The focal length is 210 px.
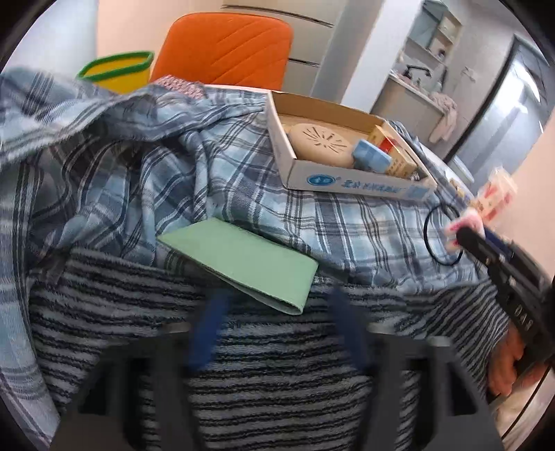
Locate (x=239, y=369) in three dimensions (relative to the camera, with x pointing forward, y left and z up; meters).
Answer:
(0.091, 0.019, -0.070)

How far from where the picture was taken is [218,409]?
0.08 meters

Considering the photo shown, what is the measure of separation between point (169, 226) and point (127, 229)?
3.7 centimetres

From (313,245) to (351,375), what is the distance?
0.11 metres

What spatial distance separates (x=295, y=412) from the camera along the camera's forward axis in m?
0.08

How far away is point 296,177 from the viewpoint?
205mm

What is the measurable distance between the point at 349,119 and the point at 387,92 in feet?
4.02

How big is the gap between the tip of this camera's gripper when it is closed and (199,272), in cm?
5.1

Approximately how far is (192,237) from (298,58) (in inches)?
42.49

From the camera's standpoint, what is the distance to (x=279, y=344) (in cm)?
10.0

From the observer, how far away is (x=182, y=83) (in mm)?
288

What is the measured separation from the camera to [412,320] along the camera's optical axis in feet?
0.40

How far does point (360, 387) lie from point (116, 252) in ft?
0.61

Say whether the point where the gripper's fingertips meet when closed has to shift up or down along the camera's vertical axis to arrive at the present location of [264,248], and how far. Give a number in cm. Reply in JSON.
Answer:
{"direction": "up", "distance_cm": 2.3}

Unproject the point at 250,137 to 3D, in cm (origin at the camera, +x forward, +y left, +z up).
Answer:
(26.3, 3.5, 12.4)

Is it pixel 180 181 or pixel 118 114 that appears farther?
pixel 180 181

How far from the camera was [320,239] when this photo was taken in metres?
0.19

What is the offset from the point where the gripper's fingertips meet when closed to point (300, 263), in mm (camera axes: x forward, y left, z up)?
(12, -16, 13)

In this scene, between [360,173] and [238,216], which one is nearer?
[238,216]

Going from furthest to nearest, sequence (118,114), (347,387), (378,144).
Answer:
(378,144)
(118,114)
(347,387)

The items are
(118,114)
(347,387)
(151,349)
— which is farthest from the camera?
(118,114)

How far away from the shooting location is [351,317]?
0.272 ft

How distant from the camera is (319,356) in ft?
0.32

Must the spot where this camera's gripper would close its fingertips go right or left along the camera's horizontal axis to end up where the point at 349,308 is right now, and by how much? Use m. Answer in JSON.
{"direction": "right", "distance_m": 0.034}

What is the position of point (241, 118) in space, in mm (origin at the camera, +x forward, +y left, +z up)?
(286, 52, 170)

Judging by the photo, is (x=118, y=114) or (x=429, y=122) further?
(x=429, y=122)

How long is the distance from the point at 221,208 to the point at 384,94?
1.54 m
